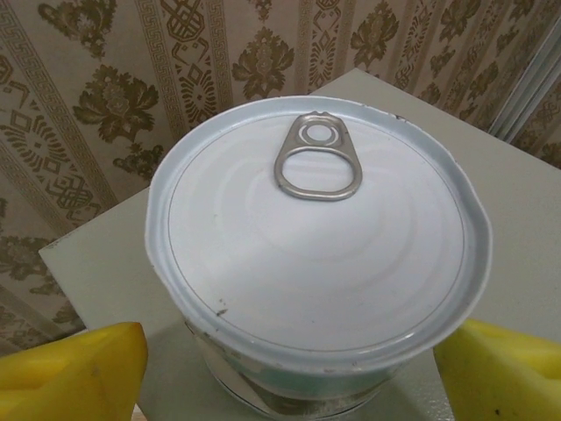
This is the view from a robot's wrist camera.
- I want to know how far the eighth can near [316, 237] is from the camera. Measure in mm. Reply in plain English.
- The distance between the lens and the eighth can near [316, 237] is 71 mm.
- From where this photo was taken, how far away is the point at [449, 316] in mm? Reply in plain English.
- The point at [449, 316] sits 61 mm from the camera.
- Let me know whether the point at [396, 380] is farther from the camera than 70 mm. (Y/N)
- Y
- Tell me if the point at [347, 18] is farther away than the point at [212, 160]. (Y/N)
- Y
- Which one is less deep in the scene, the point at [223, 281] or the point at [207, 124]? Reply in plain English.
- Of the two, the point at [223, 281] and the point at [207, 124], the one nearest the camera is the point at [223, 281].
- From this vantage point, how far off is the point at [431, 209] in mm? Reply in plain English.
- The picture puts the point at [431, 209] at a depth of 78 mm.
